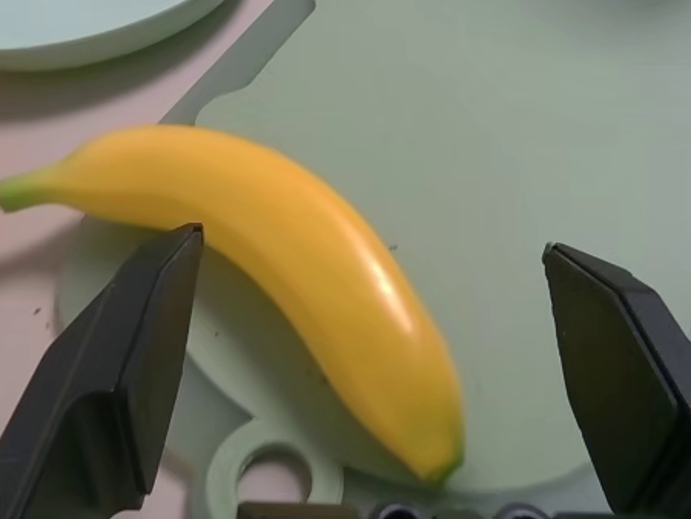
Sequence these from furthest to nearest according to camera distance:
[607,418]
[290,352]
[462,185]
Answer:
[462,185], [290,352], [607,418]

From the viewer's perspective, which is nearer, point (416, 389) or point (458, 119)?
point (416, 389)

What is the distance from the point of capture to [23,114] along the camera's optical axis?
0.836 feet

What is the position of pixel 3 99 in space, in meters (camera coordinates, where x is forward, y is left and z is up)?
(0.262, 0.154, 0.072)

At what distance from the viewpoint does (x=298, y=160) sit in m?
0.231

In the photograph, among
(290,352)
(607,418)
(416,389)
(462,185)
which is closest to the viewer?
(607,418)

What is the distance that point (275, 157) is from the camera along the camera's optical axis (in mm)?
188

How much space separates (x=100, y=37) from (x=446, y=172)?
0.505 ft

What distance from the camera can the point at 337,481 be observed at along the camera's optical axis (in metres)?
0.158

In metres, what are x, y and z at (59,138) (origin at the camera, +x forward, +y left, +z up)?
(0.244, 0.119, 0.050)

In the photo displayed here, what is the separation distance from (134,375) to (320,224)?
0.091 meters

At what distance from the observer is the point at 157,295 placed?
0.317 ft

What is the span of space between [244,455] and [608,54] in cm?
22.1

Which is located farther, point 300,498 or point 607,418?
point 300,498

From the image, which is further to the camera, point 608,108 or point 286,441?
point 608,108

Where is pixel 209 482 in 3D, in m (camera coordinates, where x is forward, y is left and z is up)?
(0.158, 0.035, -0.058)

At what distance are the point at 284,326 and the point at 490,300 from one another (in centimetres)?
6.4

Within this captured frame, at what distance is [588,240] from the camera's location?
20.4cm

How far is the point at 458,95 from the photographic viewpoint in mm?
248

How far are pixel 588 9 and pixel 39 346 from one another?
27.1 cm

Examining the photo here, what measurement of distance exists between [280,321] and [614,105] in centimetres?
16.0

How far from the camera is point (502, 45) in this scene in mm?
267

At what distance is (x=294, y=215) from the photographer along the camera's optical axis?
170mm
